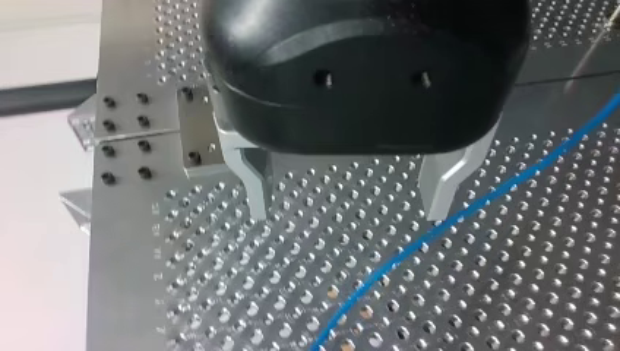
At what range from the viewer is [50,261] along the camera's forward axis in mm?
357

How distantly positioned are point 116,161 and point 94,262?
0.096m

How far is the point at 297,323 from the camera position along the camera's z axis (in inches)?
12.37

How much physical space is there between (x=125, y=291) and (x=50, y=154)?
0.648ft

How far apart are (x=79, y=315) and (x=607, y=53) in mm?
597

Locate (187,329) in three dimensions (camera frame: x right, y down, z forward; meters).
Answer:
(-0.088, 0.097, 0.308)

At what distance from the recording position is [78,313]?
330 mm

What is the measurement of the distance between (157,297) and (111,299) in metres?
0.031

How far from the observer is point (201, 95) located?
1.414ft

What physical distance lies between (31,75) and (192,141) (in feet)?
0.754

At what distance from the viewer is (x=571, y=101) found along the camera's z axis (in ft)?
1.512

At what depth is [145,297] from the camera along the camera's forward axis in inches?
12.59

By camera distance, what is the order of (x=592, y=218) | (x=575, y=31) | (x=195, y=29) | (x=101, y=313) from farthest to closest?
(x=575, y=31), (x=195, y=29), (x=592, y=218), (x=101, y=313)

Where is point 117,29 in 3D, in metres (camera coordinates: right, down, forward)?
(-0.215, -0.174, 0.487)

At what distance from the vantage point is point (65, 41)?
513 millimetres

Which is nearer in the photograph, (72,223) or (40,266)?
(40,266)

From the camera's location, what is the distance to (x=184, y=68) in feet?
1.505

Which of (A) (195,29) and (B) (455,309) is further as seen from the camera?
(A) (195,29)

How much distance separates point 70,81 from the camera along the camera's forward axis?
48.0 cm

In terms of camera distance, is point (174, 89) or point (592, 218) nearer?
point (592, 218)

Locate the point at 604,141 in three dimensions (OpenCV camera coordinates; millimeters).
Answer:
(280, -47, 431)

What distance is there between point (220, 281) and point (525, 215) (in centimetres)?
25.7

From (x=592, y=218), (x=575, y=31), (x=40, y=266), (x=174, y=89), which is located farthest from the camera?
(x=575, y=31)
